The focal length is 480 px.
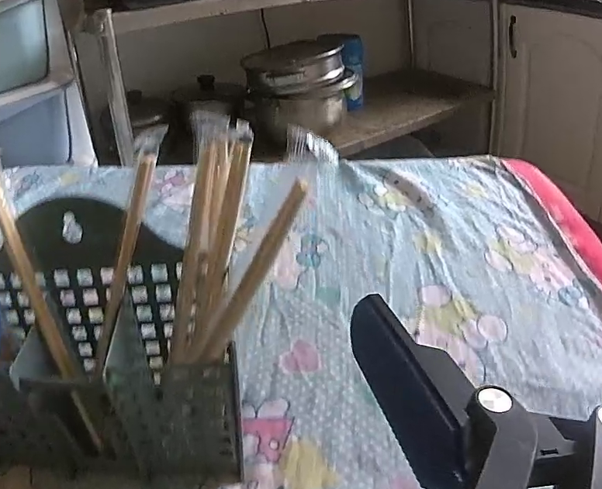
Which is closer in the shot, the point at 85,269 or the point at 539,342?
the point at 85,269

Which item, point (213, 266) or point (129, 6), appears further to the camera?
point (129, 6)

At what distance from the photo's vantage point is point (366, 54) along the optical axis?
1.486 meters

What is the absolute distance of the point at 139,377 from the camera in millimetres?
209

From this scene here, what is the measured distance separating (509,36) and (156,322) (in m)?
1.410

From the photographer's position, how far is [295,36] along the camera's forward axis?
1.286 m

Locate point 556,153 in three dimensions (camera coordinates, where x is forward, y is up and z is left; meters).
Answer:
(1.319, 0.238, -0.815)

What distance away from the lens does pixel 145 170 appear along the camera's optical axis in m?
0.228

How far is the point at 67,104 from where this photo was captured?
0.716m

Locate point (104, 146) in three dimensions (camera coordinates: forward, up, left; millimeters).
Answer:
(838, 184, 372)

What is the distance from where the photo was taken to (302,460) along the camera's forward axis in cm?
27.7

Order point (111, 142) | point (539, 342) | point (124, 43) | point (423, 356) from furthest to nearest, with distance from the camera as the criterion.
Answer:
point (124, 43) > point (111, 142) > point (539, 342) > point (423, 356)

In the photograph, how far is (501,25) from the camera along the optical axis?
4.177 feet

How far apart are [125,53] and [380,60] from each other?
88.5 centimetres

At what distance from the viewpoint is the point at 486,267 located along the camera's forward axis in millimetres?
431

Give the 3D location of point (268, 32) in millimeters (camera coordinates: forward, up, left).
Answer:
(1221, 580, 73)

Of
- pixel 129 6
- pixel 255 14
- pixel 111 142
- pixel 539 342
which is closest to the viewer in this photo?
pixel 539 342

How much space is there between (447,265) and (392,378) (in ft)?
1.185

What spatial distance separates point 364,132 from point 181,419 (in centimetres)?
97.7

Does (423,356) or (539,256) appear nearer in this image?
(423,356)

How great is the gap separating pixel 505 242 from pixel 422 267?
0.103 metres

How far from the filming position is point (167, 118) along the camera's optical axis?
102.3 cm

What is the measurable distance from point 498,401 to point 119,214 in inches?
8.45
